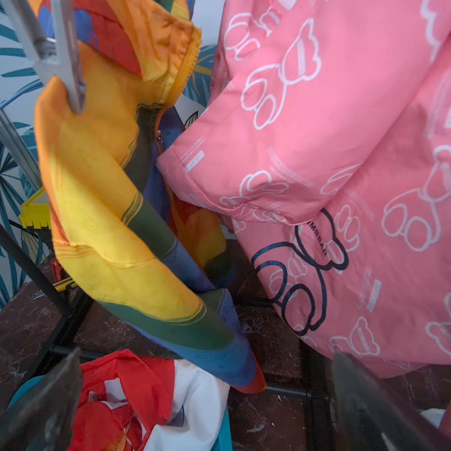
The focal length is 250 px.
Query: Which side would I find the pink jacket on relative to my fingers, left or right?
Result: right
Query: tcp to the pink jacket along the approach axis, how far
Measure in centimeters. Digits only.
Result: 14.9
